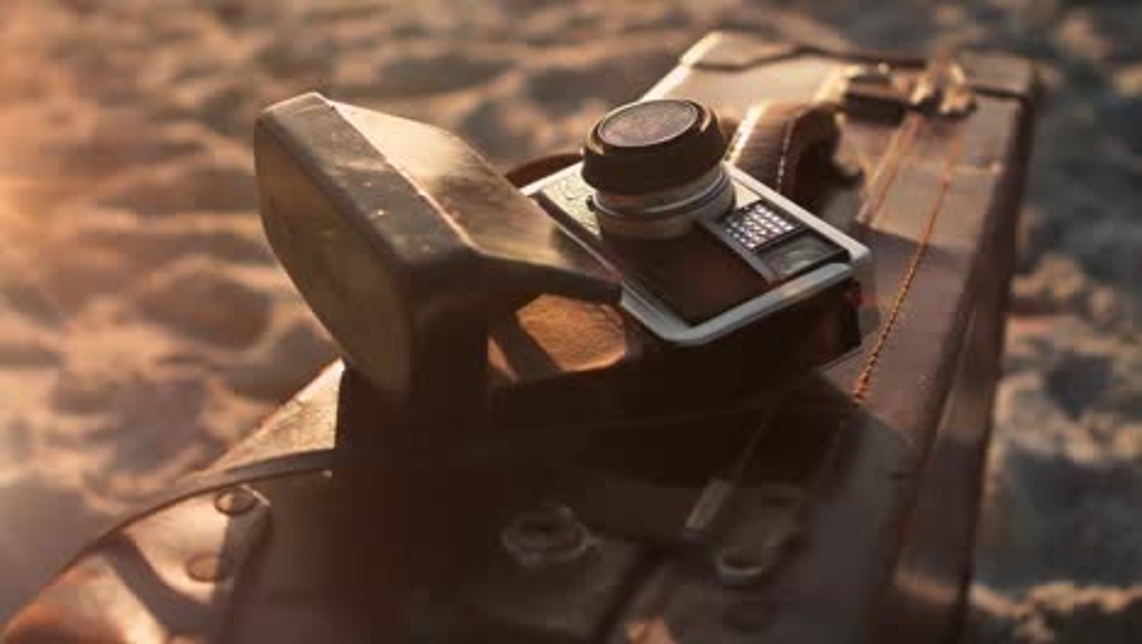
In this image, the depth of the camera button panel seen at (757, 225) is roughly 73 centimetres.
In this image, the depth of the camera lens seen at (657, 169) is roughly 72 centimetres.
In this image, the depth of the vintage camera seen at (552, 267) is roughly 66 centimetres.
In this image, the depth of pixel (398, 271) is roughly 64 centimetres.
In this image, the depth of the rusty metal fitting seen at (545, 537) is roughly 68 centimetres.
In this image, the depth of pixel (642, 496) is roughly 69 centimetres.
